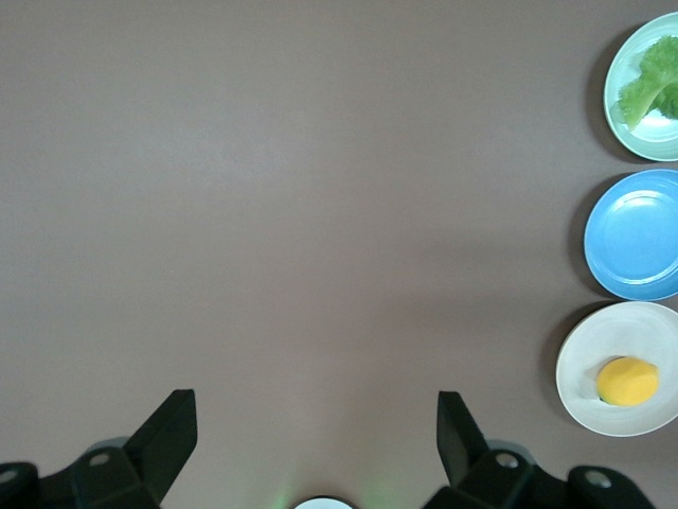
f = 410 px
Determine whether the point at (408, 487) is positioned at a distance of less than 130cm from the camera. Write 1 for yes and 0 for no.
1
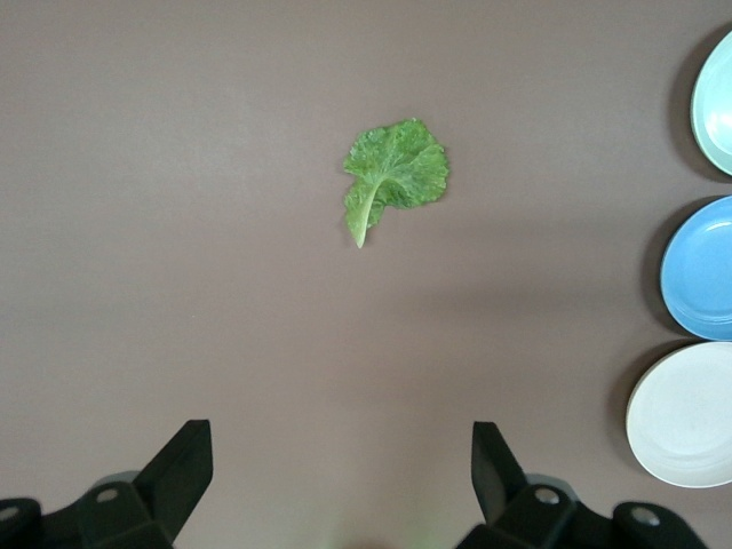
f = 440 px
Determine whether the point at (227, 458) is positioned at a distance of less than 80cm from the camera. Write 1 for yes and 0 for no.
1
